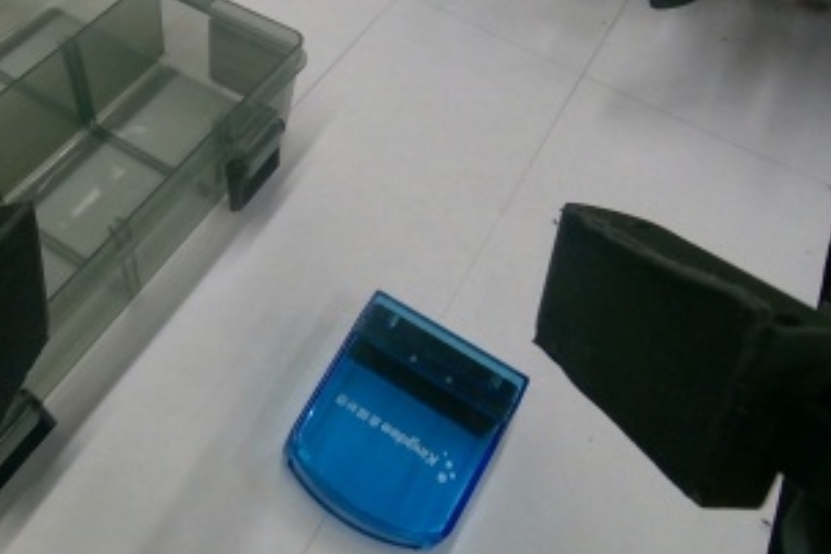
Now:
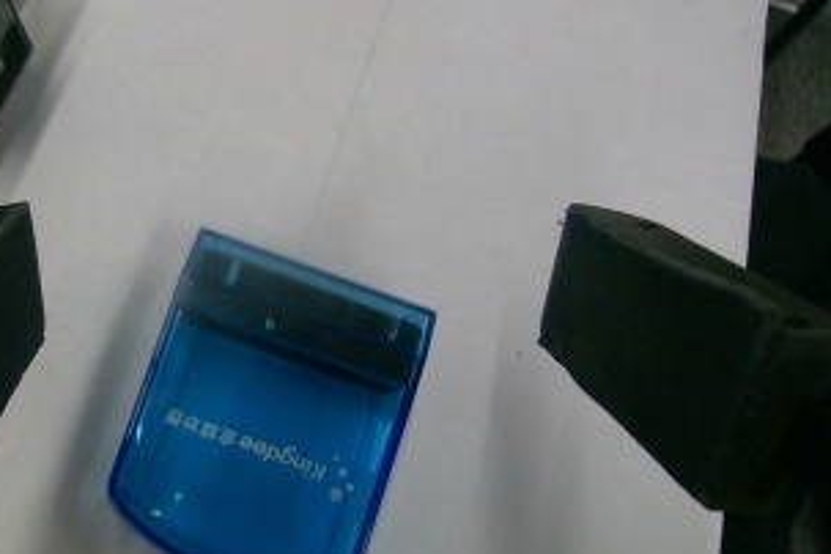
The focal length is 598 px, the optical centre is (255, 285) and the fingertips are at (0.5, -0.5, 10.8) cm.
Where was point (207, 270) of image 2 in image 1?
[378, 315]
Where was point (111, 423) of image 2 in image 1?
[284, 409]
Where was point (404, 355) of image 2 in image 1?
[503, 399]
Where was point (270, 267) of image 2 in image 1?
[418, 324]
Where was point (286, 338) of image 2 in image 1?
[423, 370]
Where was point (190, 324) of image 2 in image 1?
[360, 347]
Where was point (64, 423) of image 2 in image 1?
[253, 401]
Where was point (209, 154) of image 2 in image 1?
[381, 253]
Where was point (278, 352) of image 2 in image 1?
[416, 377]
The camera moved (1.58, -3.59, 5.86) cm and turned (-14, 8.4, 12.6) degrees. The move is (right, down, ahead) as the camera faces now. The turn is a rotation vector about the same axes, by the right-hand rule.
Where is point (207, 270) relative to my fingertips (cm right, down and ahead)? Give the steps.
Same point in image 1: (378, 315)
Lens distortion: small
Corrected for the turn = (378, 315) rotated by (14, -8.4, -12.6) degrees = (278, 151)
Parallax in y = 151 - 270 = -119 px
Pixels from centre = 151 - 285 = -134 px
Depth = (focal length * move down - pixels from centre * move ahead) / parallax = (598 * (-3.59) - (-134) * 5.86) / (-119) = (-2146.82 - (-785.24)) / (-119) = -1361.58 / (-119) = 11.4 cm
Right of the camera = (x - centre x) * depth / focal length = (207 - 255) * 11.4 / 598 = -0.9 cm
Down from the camera = (y - centre y) * depth / focal length = (270 - 285) * 11.4 / 598 = -0.3 cm
Offset = (right, down, depth) - fingertips = (-0.9, -0.3, 11.4) - (0.5, -0.5, 10.8) = (-1.4, 0.2, 0.6) cm
Would closing now pinch that exact spot? maybe
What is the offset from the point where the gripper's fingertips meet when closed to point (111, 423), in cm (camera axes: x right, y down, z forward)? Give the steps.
Same point in image 1: (284, 409)
Lens distortion: small
Corrected for the turn = (284, 409) rotated by (14, -8.4, -12.6) degrees = (207, 263)
Parallax in y = 263 - 423 = -160 px
Pixels from centre = 263 - 285 = -22 px
Depth = (focal length * move down - pixels from centre * move ahead) / parallax = (598 * (-3.59) - (-22) * 5.86) / (-160) = (-2146.82 - (-128.92)) / (-160) = -2017.9 / (-160) = 12.6 cm
Right of the camera = (x - centre x) * depth / focal length = (111 - 255) * 12.6 / 598 = -3.0 cm
Down from the camera = (y - centre y) * depth / focal length = (423 - 285) * 12.6 / 598 = 2.9 cm
Offset = (right, down, depth) - fingertips = (-3.0, 2.9, 12.6) - (0.5, -0.5, 10.8) = (-3.5, 3.4, 1.8) cm
Would closing now pinch that exact spot? no
